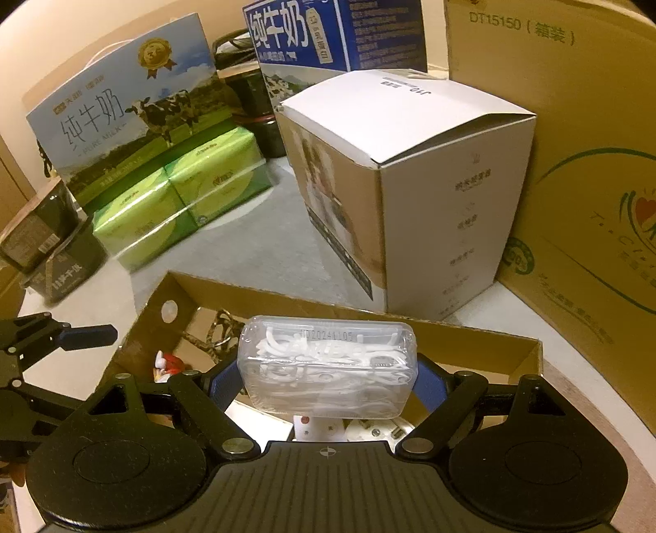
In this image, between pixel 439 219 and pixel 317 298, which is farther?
pixel 317 298

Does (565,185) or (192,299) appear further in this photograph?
(192,299)

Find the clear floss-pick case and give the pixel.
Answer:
(329, 370)

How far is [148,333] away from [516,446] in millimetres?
307

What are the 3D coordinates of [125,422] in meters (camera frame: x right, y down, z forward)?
(-0.048, 0.033, 0.056)

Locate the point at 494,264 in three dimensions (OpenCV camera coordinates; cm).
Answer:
(15.0, -1.8, 24.9)

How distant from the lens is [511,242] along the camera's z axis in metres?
0.240

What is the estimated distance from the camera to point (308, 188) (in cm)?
22.9

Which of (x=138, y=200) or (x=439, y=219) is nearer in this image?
(x=439, y=219)

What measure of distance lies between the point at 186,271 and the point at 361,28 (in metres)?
0.341

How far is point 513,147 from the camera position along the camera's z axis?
0.153 m

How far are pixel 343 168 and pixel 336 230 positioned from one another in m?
0.071

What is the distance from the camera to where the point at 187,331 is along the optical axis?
308 mm

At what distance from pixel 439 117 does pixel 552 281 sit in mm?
180

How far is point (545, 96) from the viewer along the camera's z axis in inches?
5.17

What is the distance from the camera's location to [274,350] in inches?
4.78

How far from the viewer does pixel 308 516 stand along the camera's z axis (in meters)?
0.039

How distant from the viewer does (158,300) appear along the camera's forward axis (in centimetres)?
27.3
